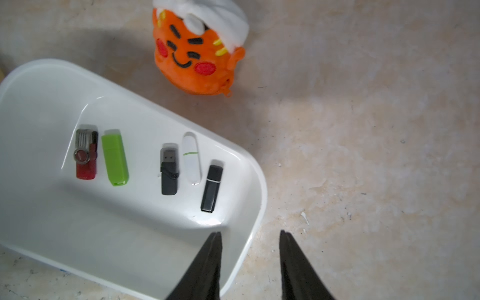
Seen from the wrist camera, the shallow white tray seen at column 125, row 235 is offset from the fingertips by 14 centimeters to the left.
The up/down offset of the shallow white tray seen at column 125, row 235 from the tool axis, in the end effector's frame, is 9 centimeters down.
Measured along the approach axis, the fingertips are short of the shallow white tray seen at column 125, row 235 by 7 centimeters.
